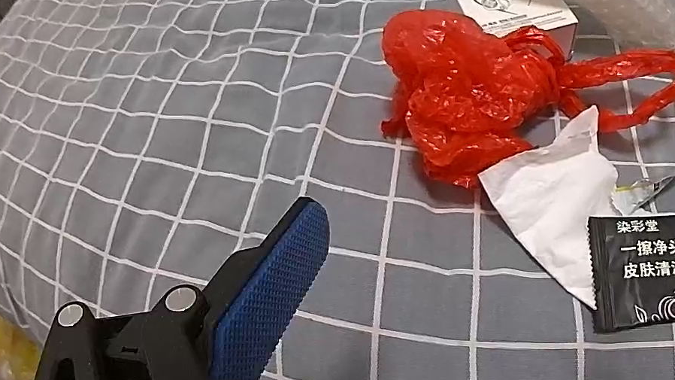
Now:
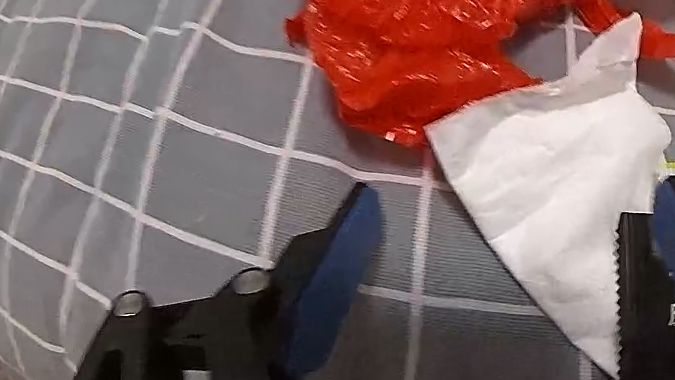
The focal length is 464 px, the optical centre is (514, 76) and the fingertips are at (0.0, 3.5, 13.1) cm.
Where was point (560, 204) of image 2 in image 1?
[554, 213]
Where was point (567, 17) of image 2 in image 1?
[554, 111]
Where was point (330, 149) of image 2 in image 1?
[417, 196]
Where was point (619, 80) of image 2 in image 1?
[583, 144]
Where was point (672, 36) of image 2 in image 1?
[618, 116]
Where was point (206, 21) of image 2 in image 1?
[323, 123]
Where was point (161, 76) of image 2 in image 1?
[293, 158]
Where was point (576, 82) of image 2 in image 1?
[558, 146]
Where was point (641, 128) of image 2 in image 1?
[599, 170]
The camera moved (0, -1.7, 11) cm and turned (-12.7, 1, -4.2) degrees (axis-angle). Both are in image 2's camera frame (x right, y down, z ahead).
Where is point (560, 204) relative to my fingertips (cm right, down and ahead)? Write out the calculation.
Same point in image 1: (554, 213)
Lens distortion: small
Without the rotation = (554, 213) rotated by (12.7, -1, 4.2) degrees = (538, 109)
Parallax in y = 109 - 204 = -95 px
Pixels from centre = 109 - 76 = 33 px
Depth = (focal length * move down - pixels from centre * move ahead) / parallax = (464 * (-1.7) - 33 * 11) / (-95) = (-788.8 - 363) / (-95) = -1151.8 / (-95) = 12.1 cm
Right of the camera: about 1.3 cm
Down from the camera: about 3.5 cm
Offset = (right, down, depth) - fingertips = (1.3, 3.5, 12.1) - (0.0, 3.5, 13.1) = (1.3, 0.0, -1.0) cm
Would the fingertips close on that exact spot? yes
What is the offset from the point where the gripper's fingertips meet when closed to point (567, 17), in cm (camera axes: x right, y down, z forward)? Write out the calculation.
Same point in image 1: (554, 111)
Lens distortion: small
Without the rotation = (554, 111) rotated by (12.7, -1, 4.2) degrees = (547, 10)
Parallax in x = 547 - 567 = -20 px
Pixels from centre = 547 - 514 = 33 px
Depth = (focal length * move right - pixels from centre * move ahead) / parallax = (464 * 0 - 33 * 11) / (-20) = (0 - 363) / (-20) = -363 / (-20) = 18.1 cm
Right of the camera = (x - centre x) * depth / focal length = (567 - 514) * 18.1 / 464 = 2.1 cm
Down from the camera = (y - centre y) * depth / focal length = (17 - 76) * 18.1 / 464 = -2.3 cm
Offset = (right, down, depth) - fingertips = (2.1, -2.3, 18.1) - (0.0, 3.5, 13.1) = (2.1, -5.8, 5.0) cm
Would the fingertips close on that exact spot? no
